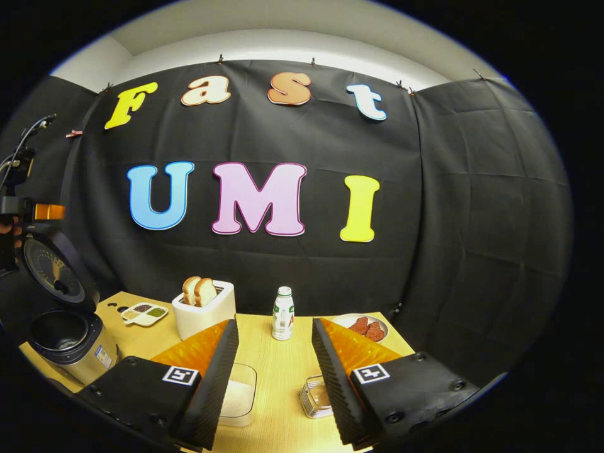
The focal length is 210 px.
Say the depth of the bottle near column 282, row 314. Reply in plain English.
The bottle near column 282, row 314 sits about 530 millimetres away.
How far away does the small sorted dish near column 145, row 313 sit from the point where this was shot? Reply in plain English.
494 millimetres.
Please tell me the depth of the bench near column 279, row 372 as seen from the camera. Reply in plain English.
390 millimetres from the camera.
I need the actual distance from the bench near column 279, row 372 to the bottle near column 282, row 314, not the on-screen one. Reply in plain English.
Close to 197 millimetres.
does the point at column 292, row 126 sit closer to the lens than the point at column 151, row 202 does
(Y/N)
N.
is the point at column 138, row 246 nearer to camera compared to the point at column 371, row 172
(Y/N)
Y.
